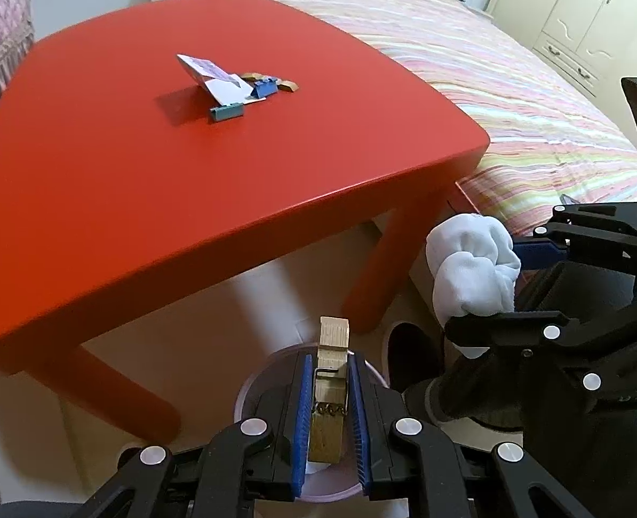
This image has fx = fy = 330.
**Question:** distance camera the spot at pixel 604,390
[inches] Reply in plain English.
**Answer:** Looking through the camera, the spot at pixel 604,390 is about 2.8 inches away.

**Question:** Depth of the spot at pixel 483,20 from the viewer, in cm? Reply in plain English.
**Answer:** The depth of the spot at pixel 483,20 is 152.8 centimetres.

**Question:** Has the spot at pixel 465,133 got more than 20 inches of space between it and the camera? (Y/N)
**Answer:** N.

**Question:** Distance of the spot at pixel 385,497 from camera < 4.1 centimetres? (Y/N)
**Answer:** N.

